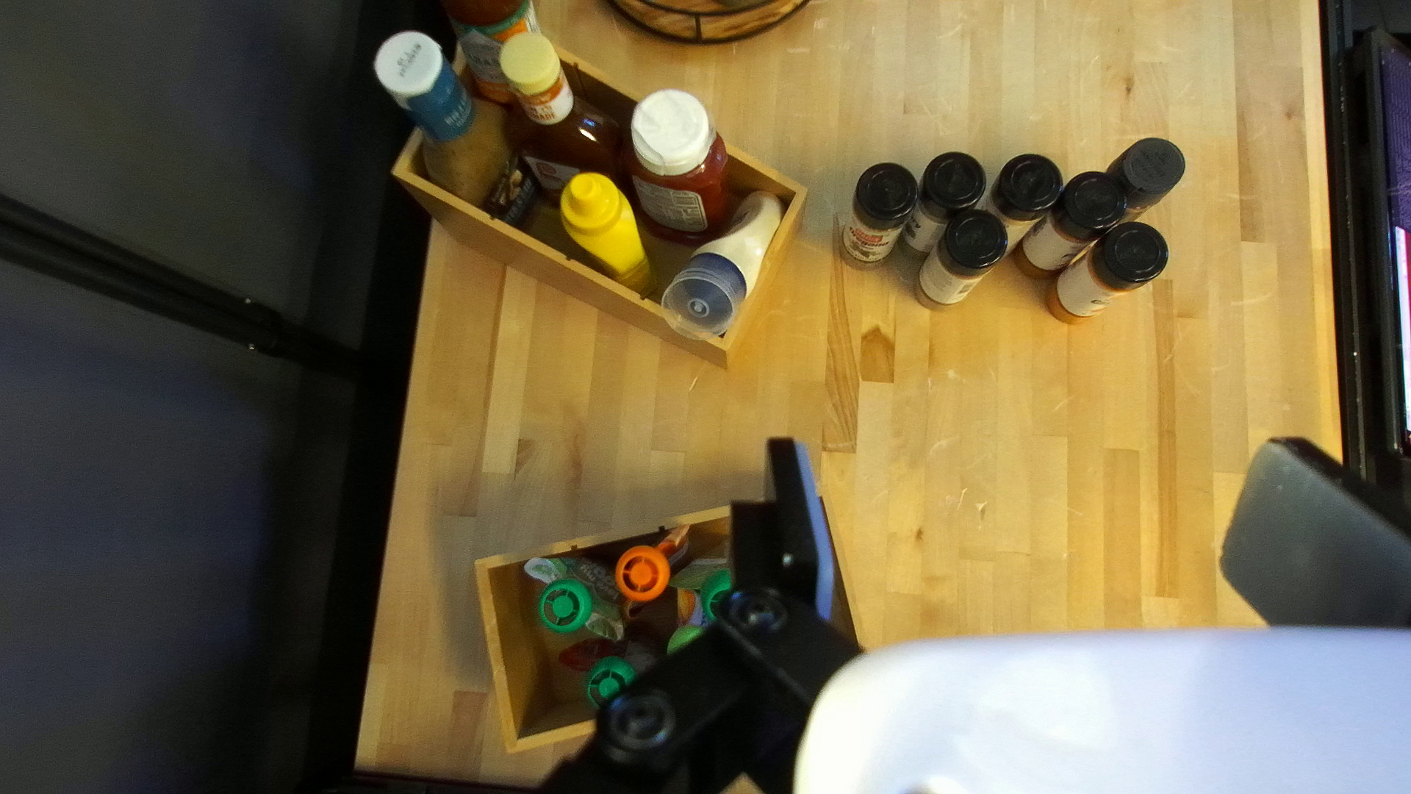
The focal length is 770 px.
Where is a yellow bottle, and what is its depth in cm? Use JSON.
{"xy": [595, 208], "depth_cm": 51.6}
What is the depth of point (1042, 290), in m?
0.646
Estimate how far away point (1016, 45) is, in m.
0.683
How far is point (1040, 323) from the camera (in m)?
0.641
